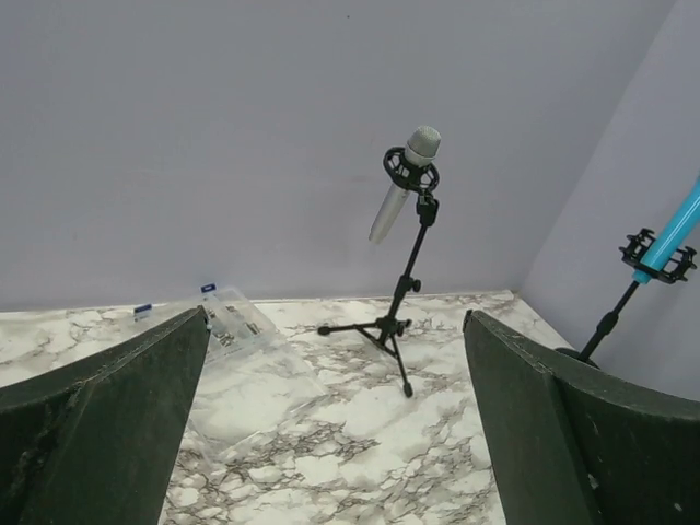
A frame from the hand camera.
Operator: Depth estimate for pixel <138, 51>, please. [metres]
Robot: roughly 0.530 m
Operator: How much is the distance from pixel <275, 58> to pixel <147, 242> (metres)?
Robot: roughly 0.340 m
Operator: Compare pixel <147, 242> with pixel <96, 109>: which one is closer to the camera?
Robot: pixel <96, 109>
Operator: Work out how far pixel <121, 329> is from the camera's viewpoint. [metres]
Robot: roughly 0.658 m
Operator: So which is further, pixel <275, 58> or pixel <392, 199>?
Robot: pixel <392, 199>
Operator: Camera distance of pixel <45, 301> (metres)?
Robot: roughly 0.661 m
